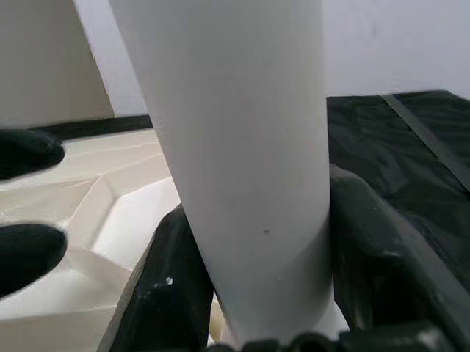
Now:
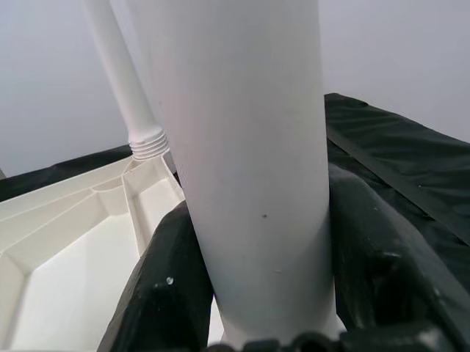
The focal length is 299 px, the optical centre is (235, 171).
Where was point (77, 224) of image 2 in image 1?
[159, 167]
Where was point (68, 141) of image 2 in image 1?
hidden
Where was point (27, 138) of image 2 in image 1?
[136, 87]
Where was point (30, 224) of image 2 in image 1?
[125, 158]
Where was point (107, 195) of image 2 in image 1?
hidden
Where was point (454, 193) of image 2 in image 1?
out of view
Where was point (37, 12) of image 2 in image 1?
out of view
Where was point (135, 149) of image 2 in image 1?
hidden
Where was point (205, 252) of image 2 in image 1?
on the gripper
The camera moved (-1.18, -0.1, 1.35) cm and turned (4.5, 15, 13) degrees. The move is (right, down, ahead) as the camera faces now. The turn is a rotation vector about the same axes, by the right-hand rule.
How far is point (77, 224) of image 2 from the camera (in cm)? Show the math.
Same point in image 1: (159, 167)
Lens distortion: small
Without the rotation = (159, 167) rotated by (-4.5, -15, -13) degrees = (72, 220)
Parallax in x = 72 - 77 = -5 px, too small to triangulate
Estimated depth ≈ 27.9 cm
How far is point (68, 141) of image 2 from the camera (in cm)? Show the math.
Same point in image 1: hidden, so can't triangulate
Estimated depth ≈ 50.6 cm
